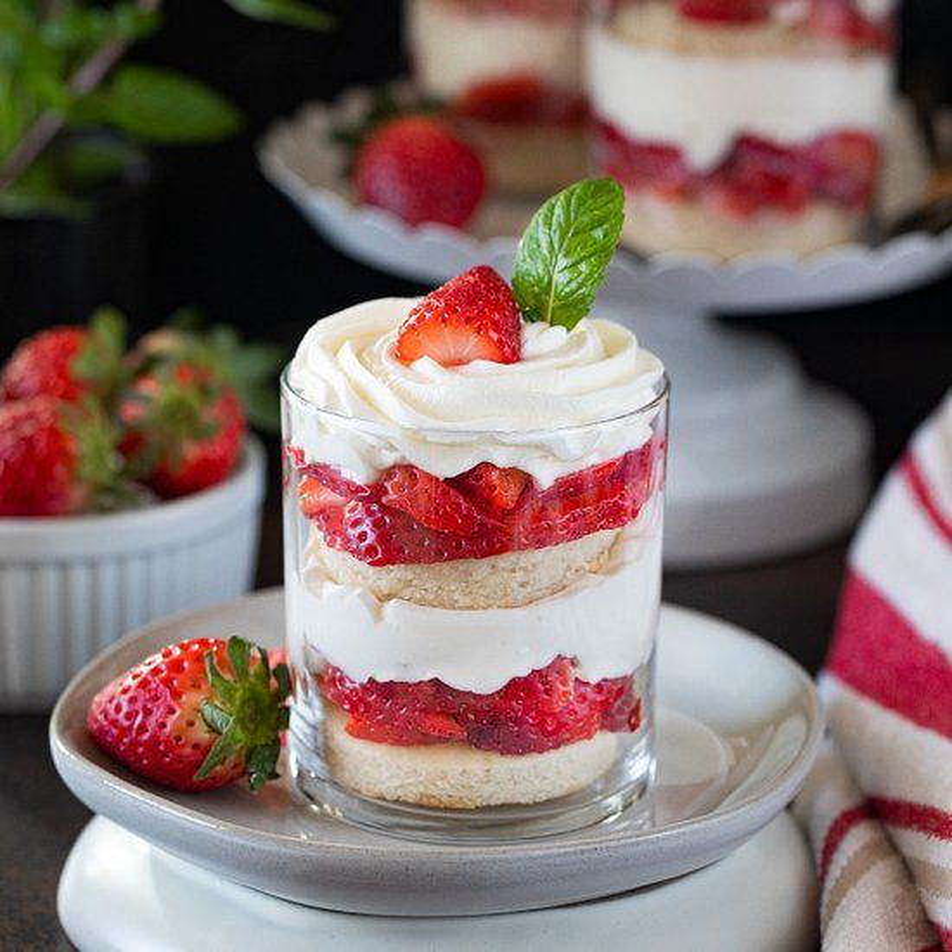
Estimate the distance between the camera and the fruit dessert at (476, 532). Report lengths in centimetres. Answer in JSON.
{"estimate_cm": 62.3}

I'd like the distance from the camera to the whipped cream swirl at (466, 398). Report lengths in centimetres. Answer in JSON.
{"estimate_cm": 61.9}

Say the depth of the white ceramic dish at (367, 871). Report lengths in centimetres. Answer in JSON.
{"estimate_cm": 61.5}

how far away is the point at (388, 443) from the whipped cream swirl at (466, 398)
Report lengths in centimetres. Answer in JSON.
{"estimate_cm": 1.8}

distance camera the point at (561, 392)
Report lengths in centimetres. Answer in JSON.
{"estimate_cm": 62.8}

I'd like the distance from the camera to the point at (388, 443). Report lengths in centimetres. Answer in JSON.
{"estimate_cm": 61.9}

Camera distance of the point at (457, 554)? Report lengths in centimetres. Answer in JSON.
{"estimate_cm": 62.5}

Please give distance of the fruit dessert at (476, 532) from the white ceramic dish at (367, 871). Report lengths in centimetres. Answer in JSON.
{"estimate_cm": 7.0}

